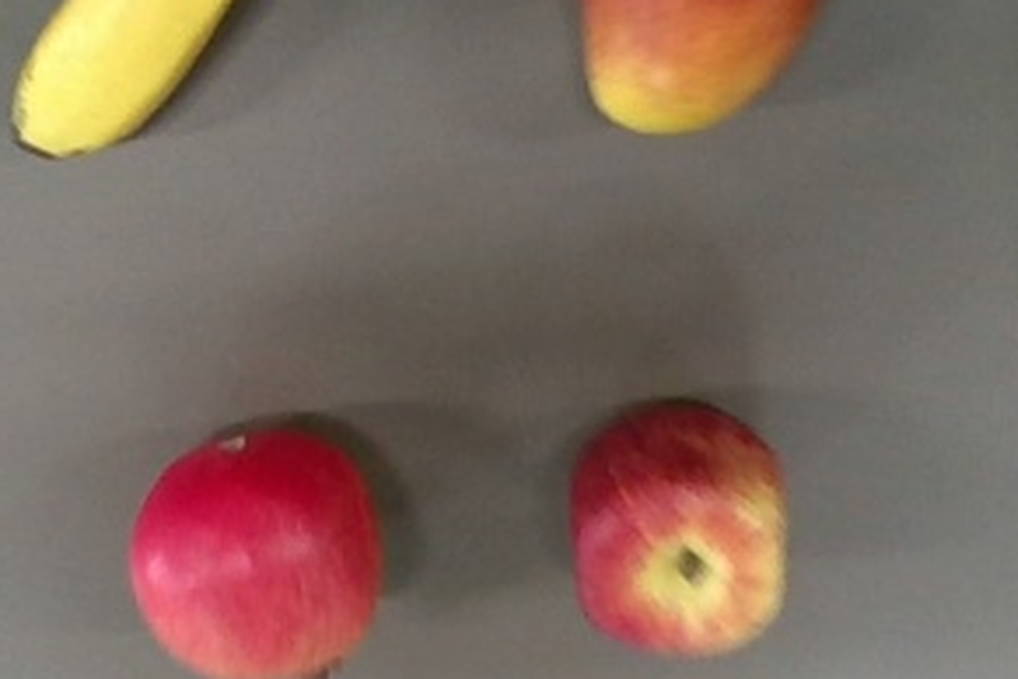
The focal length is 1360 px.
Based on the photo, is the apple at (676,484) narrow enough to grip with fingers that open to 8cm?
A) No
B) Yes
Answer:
B
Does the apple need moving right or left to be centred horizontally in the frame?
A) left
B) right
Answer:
A
